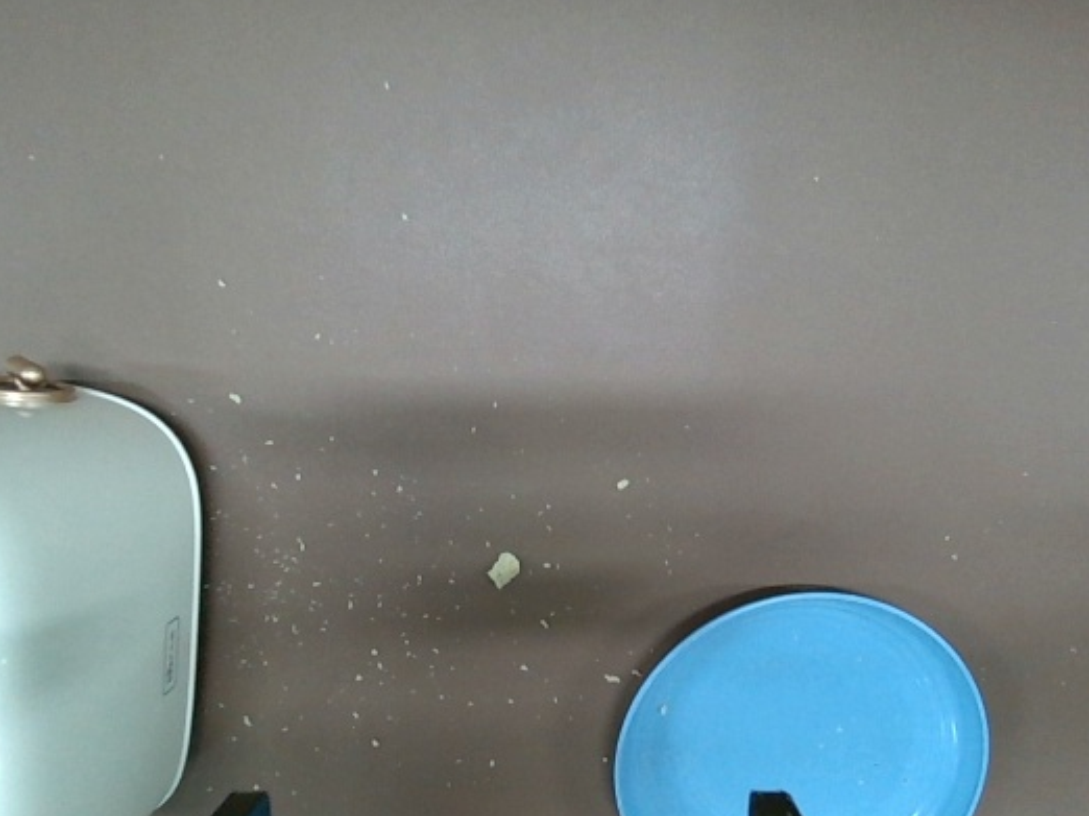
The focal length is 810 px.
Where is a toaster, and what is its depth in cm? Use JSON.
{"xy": [44, 499], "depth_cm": 28.6}
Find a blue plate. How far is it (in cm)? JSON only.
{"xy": [823, 698], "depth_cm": 43.4}
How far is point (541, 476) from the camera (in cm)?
40.8
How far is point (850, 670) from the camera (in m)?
0.429
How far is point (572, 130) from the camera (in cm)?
36.9
